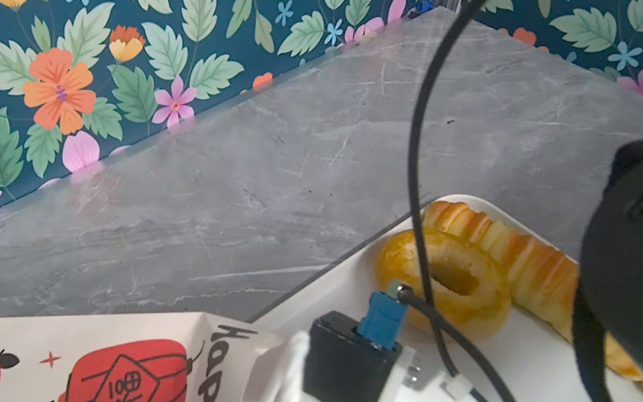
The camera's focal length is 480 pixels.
Q: How far is it from the point at x=427, y=118 over to the point at x=614, y=274 (millimeters)? Number only.
A: 485
Q: Taking 300 millimeters as the threshold, is the point at x=565, y=92 beyond it from the camera?
A: yes
Q: Of the point at x=626, y=62 and the point at x=230, y=153, which sits deeper in the scene?
A: point at x=626, y=62
Q: which is deeper the point at x=614, y=274 or the point at x=427, y=118
A: point at x=427, y=118
Q: For this image, determine the depth of the point at x=453, y=64. Answer in millimeters. Number only.
A: 662
Q: Find the distance between the point at x=230, y=153 and the point at x=453, y=64. Answer in millimeters. Number only.
A: 318
Q: Report the depth value at the point at x=560, y=6. Answer in millimeters. Number only.
A: 724
